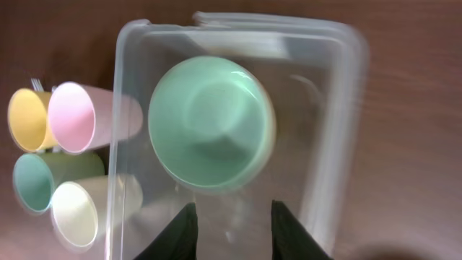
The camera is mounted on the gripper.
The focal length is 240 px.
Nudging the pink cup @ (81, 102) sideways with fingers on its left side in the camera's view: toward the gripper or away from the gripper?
toward the gripper
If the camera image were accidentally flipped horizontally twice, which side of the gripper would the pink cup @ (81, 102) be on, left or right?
left
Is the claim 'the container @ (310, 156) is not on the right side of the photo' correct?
no
